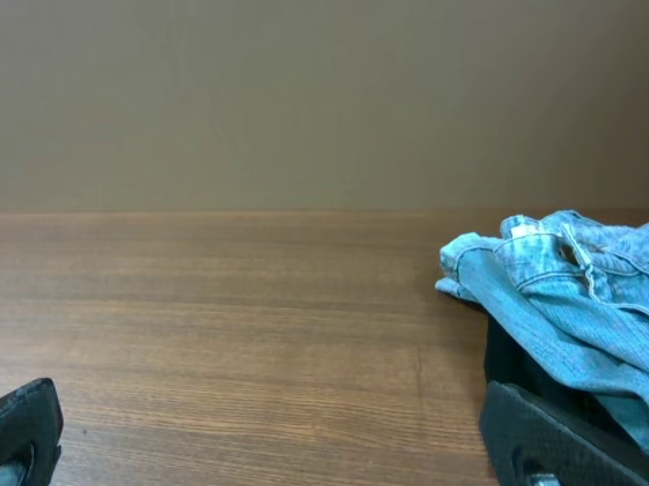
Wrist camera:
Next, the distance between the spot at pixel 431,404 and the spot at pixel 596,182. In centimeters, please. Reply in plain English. Looks like 43.5 cm.
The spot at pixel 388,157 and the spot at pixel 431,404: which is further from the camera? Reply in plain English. That would be the spot at pixel 388,157.
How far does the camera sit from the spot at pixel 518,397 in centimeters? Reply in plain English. Approximately 8.8 cm.
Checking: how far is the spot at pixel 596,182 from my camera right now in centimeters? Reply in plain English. Close to 60.5 cm.
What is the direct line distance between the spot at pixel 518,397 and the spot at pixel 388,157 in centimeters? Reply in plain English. Approximately 53.0 cm.
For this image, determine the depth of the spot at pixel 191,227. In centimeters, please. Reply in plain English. About 59.6 cm from the camera.
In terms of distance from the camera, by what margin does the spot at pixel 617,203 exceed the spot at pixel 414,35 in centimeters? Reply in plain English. The spot at pixel 617,203 is farther by 10.2 cm.
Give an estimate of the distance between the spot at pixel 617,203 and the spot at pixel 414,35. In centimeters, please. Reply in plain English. Straight line: 35.4 cm.
